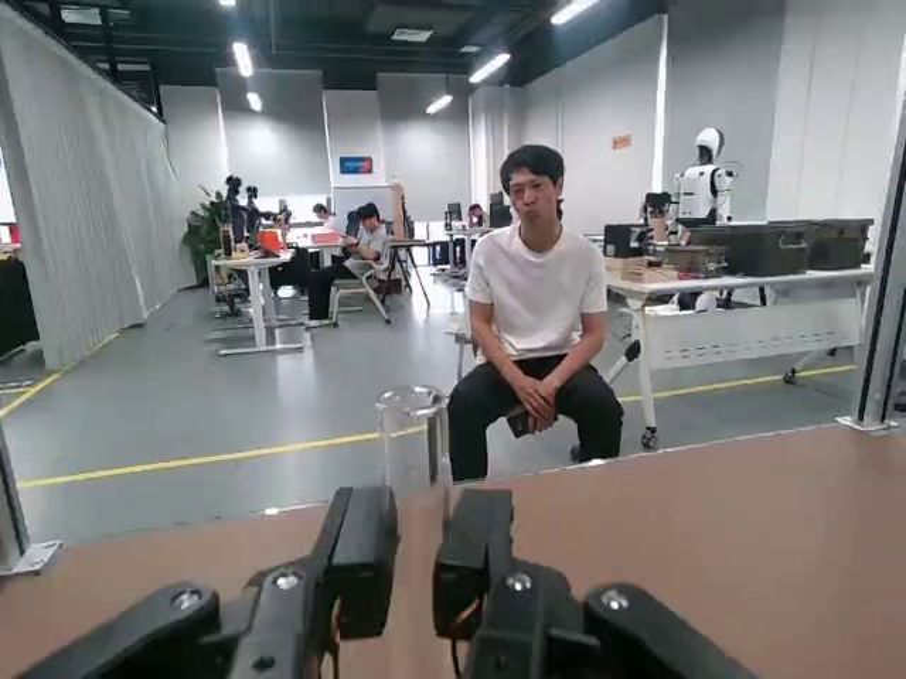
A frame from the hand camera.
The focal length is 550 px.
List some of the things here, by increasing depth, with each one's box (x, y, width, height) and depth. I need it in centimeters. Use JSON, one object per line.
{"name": "cardboard box", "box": [621, 266, 59, 17], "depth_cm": 239.9}
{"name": "black storage box", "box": [688, 222, 122, 55], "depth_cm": 245.9}
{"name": "black storage box", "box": [603, 222, 43, 37], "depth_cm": 251.0}
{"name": "cardboard box", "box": [604, 256, 44, 18], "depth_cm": 252.4}
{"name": "black storage box", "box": [808, 219, 65, 51], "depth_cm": 257.4}
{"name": "white table", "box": [609, 266, 264, 184], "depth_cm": 265.7}
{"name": "white humanoid robot", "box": [674, 127, 61, 101], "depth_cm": 363.2}
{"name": "white table", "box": [212, 250, 97, 105], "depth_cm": 450.0}
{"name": "white curtain", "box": [0, 4, 194, 364], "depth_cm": 465.8}
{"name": "office chair", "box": [330, 239, 61, 88], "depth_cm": 516.5}
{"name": "office chair", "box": [345, 211, 15, 27], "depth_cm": 552.5}
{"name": "white table", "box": [287, 226, 56, 24], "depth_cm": 614.5}
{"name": "whiteboard", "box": [333, 185, 61, 39], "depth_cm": 657.4}
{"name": "white curtain", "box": [469, 85, 55, 120], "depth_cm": 662.0}
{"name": "green potted plant", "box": [183, 187, 43, 99], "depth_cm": 679.5}

